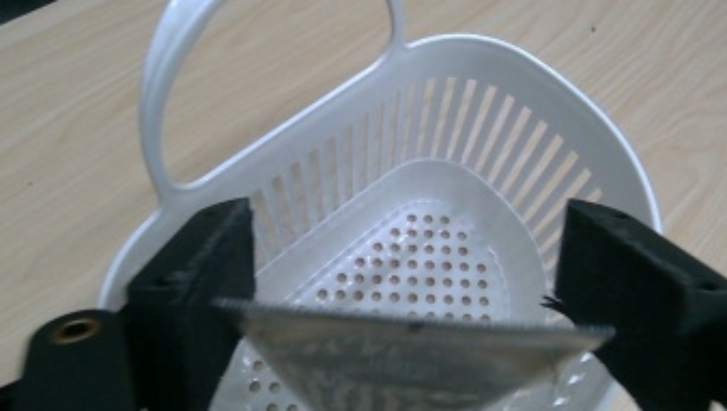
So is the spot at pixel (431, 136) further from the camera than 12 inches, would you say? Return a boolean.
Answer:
False
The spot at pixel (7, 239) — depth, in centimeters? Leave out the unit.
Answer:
23.0
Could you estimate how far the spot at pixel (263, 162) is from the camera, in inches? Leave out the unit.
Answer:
5.8
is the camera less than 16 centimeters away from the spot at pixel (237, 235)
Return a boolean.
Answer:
True
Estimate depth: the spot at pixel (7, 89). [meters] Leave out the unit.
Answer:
0.276
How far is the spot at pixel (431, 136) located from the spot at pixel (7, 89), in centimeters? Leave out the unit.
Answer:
25.7
